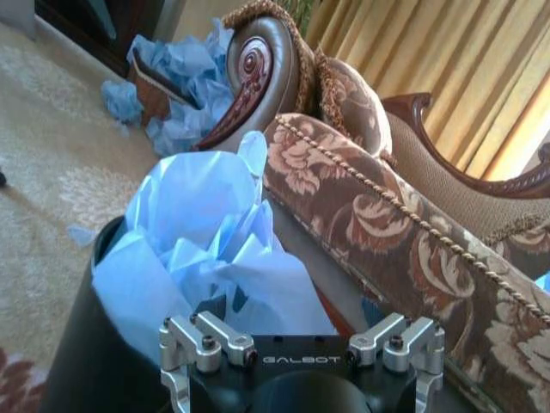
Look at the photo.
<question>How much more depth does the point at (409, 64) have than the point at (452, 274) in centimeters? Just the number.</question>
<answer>152.8</answer>
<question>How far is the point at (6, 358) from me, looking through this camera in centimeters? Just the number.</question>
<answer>39.3</answer>
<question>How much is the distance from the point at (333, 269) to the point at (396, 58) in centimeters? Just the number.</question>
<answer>190.7</answer>
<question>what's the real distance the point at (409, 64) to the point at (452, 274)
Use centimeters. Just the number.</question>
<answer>190.4</answer>
